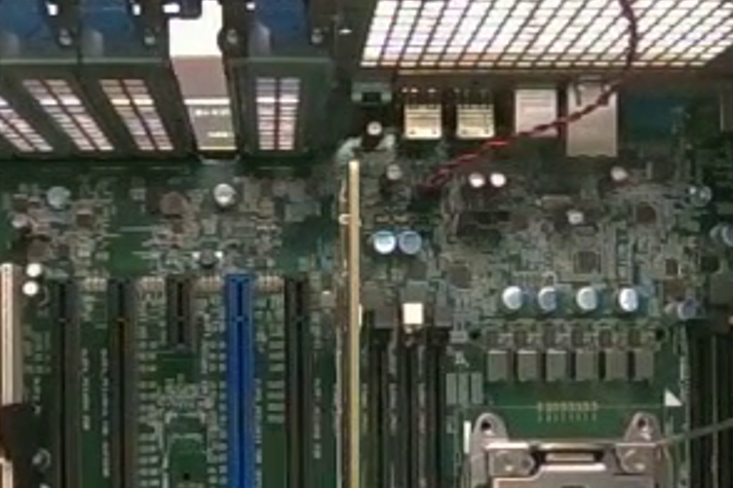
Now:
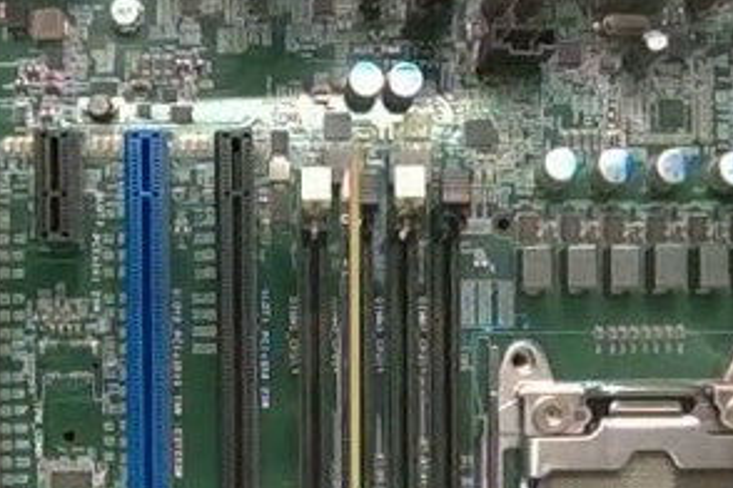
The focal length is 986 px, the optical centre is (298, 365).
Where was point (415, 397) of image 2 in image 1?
[416, 450]
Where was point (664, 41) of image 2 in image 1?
[580, 216]
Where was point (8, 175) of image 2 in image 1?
[145, 303]
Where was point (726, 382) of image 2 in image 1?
[625, 440]
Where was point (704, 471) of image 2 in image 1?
out of view
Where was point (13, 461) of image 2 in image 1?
out of view
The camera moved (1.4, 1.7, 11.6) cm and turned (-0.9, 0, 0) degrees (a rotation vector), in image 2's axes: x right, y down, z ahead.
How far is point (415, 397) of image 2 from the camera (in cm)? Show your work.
Same point in image 1: (416, 450)
Lens distortion: small
Without the rotation = (416, 450) rotated by (0.9, 0, 0) degrees = (416, 434)
Parallax in y = 434 - 397 = 37 px
Pixels from centre = 434 - 365 = 69 px
Depth = (focal length * move down - pixels from centre * move ahead) / parallax = (986 * 1.7 - 69 * 11.6) / 37 = (1676.2 - 800.4) / 37 = 875.8 / 37 = 23.7 cm
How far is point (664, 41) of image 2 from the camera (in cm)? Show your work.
Same point in image 1: (580, 216)
Lens distortion: small
Without the rotation = (580, 216) rotated by (0.9, 0, 0) degrees = (581, 200)
Parallax in y = 200 - 41 = 159 px
Pixels from centre = 200 - 365 = -165 px
Depth = (focal length * move down - pixels from centre * move ahead) / parallax = (986 * 1.7 - (-165) * 11.6) / 159 = (1676.2 - (-1914)) / 159 = 3590.2 / 159 = 22.6 cm
